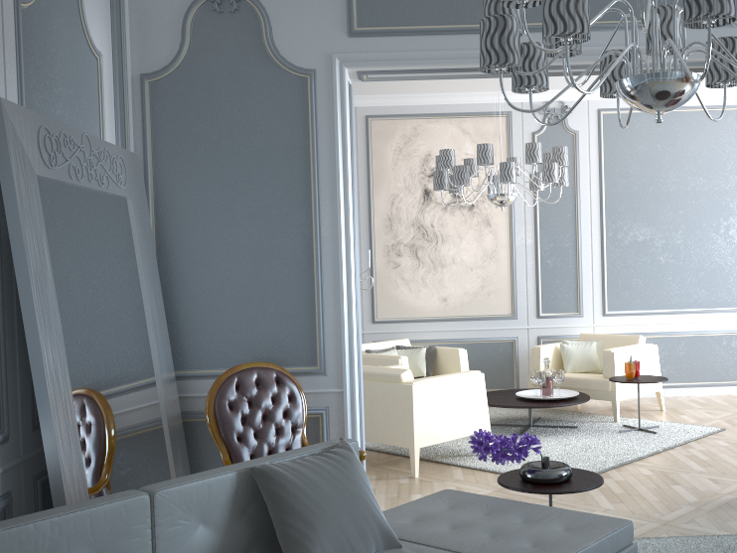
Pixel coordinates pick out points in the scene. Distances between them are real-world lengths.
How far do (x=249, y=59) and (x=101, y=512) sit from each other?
2.55 metres

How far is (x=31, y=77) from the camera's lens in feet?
10.1

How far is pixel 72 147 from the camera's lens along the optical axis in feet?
10.7

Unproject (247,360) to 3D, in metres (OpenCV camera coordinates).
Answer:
(-0.57, 0.40, 4.21)

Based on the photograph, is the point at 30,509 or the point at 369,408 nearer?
the point at 30,509

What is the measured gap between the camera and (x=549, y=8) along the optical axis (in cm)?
212

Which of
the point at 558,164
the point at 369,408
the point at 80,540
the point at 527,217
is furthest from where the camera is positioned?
the point at 527,217

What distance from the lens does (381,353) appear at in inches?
278

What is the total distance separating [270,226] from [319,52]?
0.85 m

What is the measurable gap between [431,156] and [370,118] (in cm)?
63

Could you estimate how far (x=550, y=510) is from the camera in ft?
10.0

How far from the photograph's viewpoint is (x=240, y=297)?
4.21 metres

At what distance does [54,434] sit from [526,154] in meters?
4.07

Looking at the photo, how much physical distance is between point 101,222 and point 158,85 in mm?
986

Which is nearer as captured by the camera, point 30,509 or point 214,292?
point 30,509

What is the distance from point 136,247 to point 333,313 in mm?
939

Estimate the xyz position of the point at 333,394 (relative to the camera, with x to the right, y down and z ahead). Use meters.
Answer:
(-0.17, 0.56, 4.20)

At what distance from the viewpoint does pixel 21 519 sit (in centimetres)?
211

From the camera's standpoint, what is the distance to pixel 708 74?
274cm

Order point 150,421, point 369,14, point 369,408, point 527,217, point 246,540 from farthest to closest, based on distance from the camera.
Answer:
point 527,217, point 369,408, point 369,14, point 150,421, point 246,540

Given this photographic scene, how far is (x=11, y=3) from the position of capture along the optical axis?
294 centimetres

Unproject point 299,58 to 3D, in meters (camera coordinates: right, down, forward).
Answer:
(-0.32, -1.03, 4.18)

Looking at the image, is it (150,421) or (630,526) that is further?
(150,421)
